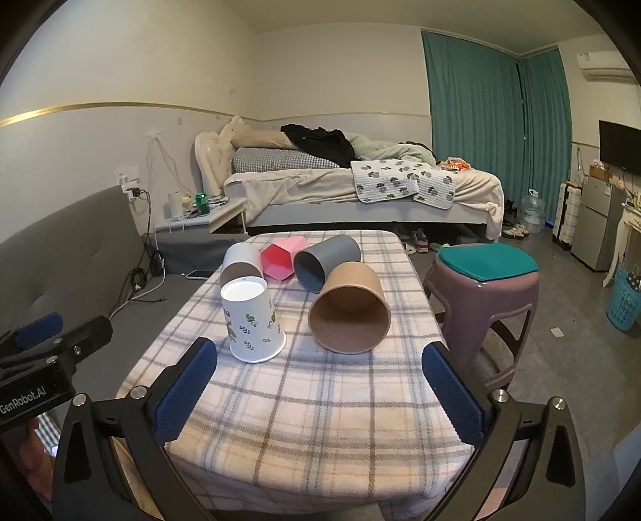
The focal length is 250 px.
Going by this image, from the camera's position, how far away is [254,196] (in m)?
1.557

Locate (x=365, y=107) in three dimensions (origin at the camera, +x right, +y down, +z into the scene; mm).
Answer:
(534, -1916, 2431)

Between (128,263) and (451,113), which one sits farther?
(451,113)

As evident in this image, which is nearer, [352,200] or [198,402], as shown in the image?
[198,402]

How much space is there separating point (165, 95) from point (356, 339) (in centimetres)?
167.8

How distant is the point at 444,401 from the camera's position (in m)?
0.078

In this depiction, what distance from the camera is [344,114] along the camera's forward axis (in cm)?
249.6

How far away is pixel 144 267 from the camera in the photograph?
87.3 cm

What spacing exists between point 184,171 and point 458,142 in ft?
9.999

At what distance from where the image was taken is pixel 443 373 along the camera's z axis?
0.082 m

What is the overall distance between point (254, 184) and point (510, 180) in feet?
11.063

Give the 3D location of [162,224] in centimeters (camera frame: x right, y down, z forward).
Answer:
(-85.7, -24.4, 113.1)

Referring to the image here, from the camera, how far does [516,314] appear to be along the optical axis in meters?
0.462

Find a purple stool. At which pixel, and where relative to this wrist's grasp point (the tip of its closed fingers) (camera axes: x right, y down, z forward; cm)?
[483, 289], offset (35.7, 0.6, 32.9)

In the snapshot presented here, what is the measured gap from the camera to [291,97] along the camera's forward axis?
95.71 inches

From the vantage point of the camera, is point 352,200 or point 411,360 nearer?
point 411,360

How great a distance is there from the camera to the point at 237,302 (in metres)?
0.239

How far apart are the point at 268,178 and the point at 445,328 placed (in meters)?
1.413
